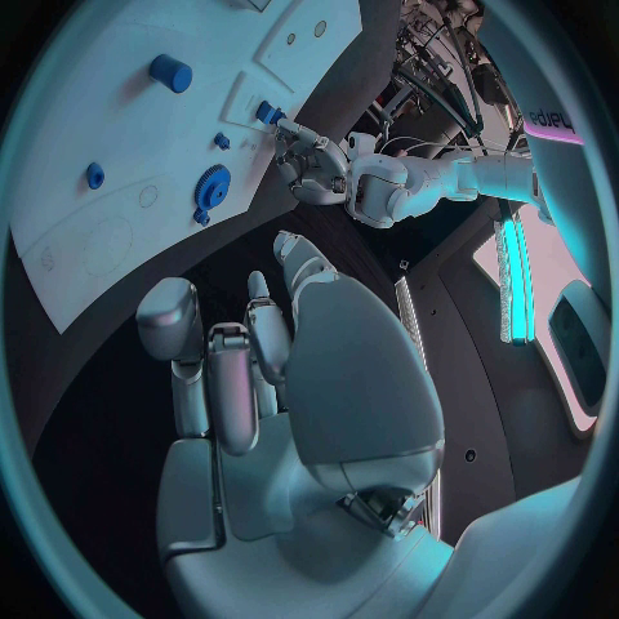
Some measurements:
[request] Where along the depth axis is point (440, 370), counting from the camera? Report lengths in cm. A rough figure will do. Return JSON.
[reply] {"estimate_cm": 139}
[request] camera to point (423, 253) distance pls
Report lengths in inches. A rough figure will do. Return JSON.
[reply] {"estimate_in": 103}
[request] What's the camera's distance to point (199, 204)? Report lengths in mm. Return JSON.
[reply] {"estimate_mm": 208}
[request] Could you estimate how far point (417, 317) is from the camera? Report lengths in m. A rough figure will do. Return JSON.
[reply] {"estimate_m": 2.09}
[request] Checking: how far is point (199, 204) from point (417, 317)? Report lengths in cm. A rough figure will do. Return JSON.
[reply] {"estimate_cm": 255}
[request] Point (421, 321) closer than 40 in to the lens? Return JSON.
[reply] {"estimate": false}
